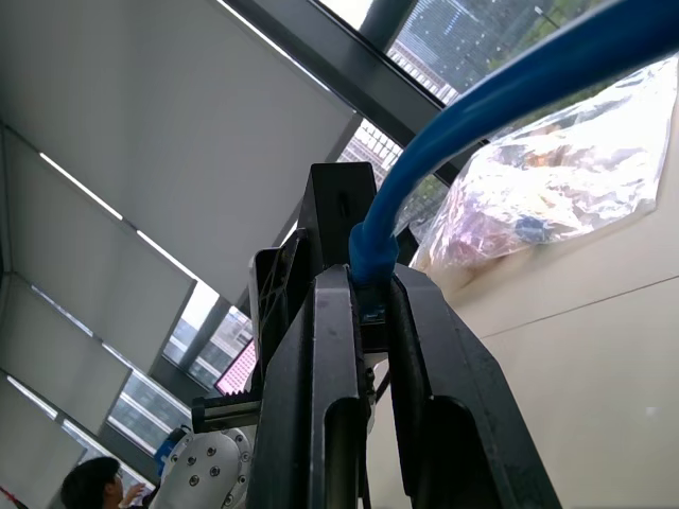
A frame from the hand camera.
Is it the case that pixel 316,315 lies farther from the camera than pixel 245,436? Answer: nope
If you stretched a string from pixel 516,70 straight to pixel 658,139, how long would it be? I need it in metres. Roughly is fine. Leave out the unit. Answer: 0.44
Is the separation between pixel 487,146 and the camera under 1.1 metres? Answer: yep
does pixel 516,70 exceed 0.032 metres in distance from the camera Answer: yep
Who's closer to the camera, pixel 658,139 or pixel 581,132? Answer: pixel 658,139
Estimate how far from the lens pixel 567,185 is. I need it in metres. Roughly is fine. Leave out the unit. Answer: 0.43
